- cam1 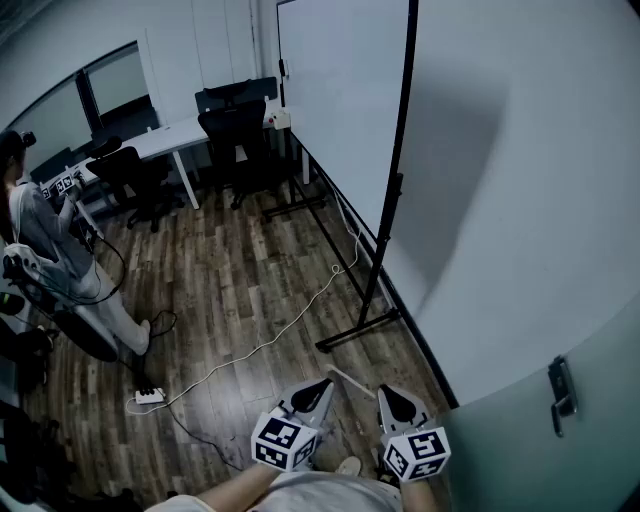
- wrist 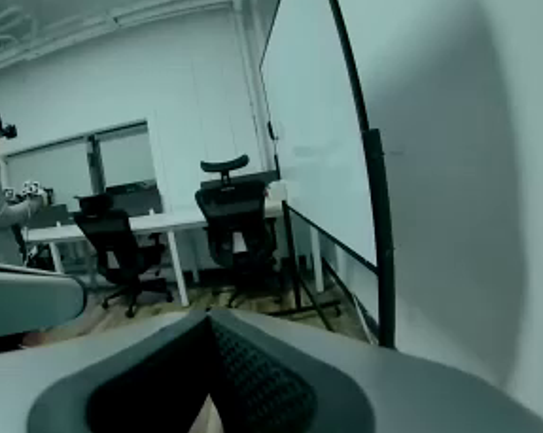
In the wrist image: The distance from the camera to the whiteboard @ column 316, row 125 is 0.91 meters.
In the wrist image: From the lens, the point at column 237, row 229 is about 2.21 meters away.
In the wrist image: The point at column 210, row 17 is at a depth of 2.55 meters.
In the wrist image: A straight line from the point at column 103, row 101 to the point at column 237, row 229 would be 2.17 meters long.
